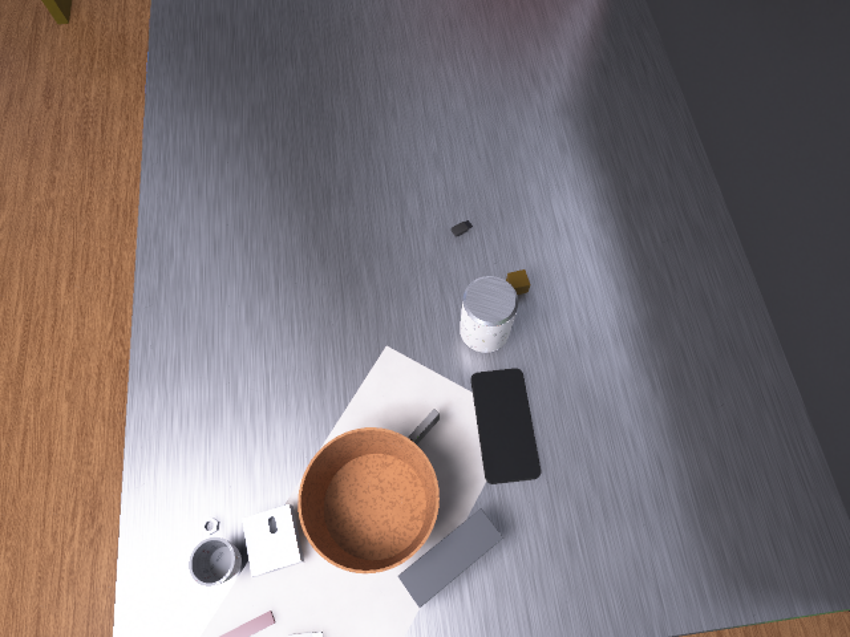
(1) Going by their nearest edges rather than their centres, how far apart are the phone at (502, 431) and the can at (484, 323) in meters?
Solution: Around 0.029 meters
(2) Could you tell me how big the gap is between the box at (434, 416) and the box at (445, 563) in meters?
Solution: Around 0.120 meters
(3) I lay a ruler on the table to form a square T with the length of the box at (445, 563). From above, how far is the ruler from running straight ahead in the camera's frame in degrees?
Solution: Around 37 deg
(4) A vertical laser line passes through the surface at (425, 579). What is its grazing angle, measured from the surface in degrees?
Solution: Around 90 deg
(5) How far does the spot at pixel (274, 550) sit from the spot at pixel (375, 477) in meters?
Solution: Around 0.155 meters
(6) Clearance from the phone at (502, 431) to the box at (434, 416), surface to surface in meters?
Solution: Around 0.052 meters
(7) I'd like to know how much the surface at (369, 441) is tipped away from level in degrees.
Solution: Around 81 deg
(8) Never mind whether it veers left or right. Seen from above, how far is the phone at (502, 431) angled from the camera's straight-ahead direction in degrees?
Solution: Around 4 deg
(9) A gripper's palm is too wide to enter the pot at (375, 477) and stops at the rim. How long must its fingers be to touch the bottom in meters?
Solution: Around 0.086 meters
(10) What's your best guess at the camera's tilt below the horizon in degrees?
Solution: Around 67 deg
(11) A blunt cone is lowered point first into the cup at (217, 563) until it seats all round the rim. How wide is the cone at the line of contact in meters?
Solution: Around 0.049 meters
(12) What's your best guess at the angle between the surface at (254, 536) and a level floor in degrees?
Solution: Around 0 deg
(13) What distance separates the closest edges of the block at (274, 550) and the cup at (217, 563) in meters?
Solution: Around 0.010 meters
